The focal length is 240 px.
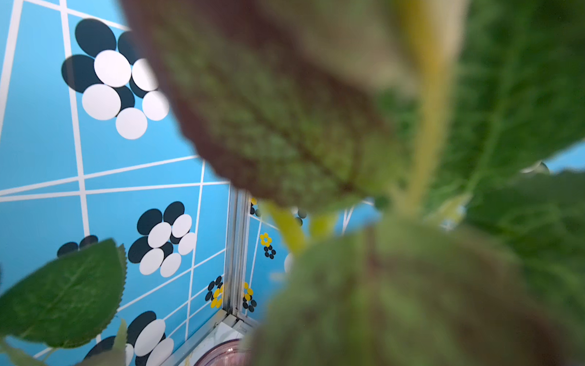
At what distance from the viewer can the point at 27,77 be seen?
25.0cm

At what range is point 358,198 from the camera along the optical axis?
2.99 inches

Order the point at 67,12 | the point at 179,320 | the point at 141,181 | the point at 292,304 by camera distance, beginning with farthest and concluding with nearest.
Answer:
1. the point at 179,320
2. the point at 141,181
3. the point at 67,12
4. the point at 292,304

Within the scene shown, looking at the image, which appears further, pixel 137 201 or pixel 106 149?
pixel 137 201

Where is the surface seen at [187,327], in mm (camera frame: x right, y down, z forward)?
(-227, 291, 571)

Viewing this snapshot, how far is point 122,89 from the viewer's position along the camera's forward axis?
0.325 meters

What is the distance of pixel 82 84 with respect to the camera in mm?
289

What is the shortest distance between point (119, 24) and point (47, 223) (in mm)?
238

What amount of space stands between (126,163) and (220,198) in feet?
0.718

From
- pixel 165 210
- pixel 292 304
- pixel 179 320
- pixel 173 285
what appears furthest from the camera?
pixel 179 320

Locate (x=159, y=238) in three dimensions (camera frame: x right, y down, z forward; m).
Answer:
(-0.231, 0.087, 0.447)

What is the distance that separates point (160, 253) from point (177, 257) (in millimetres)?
42

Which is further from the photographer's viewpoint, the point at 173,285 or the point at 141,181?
the point at 173,285

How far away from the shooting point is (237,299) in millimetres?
661

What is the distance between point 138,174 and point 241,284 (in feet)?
1.273

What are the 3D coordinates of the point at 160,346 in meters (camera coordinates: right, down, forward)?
(-0.255, 0.296, 0.516)

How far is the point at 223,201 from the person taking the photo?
0.571 meters

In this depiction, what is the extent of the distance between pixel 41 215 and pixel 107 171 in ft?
0.250

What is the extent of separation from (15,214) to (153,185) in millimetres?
149

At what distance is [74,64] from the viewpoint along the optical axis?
27.7 centimetres

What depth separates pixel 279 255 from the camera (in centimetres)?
58.5

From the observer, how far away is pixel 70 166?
0.304 m
